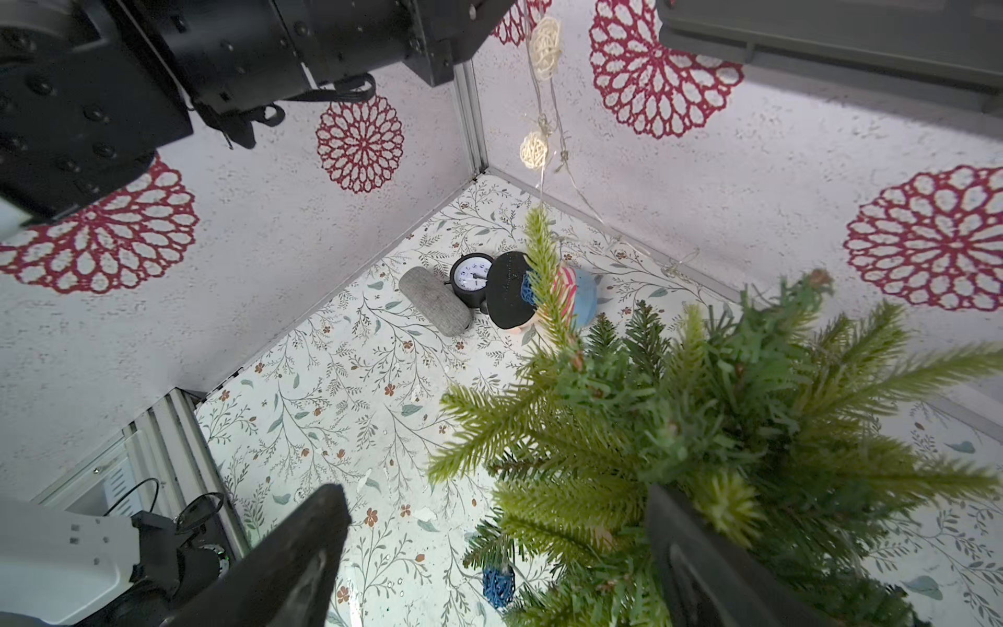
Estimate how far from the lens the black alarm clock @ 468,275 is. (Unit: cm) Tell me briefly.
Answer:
The z-distance from the camera to the black alarm clock @ 468,275 is 61.7 cm.
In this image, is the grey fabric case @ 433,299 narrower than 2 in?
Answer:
no
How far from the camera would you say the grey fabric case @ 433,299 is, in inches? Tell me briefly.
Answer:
The distance from the camera to the grey fabric case @ 433,299 is 23.5 in.
